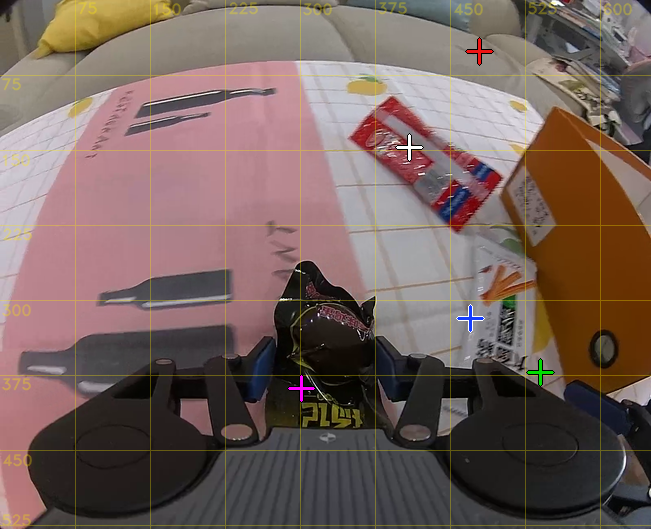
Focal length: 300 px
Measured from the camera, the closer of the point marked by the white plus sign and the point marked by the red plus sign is the point marked by the white plus sign.
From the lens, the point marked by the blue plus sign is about 18.8 centimeters away.
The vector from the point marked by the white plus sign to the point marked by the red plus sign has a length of 69.3 centimeters.
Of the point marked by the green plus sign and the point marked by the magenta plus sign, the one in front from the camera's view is the point marked by the magenta plus sign.
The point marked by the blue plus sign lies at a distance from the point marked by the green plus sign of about 7.5 centimeters.
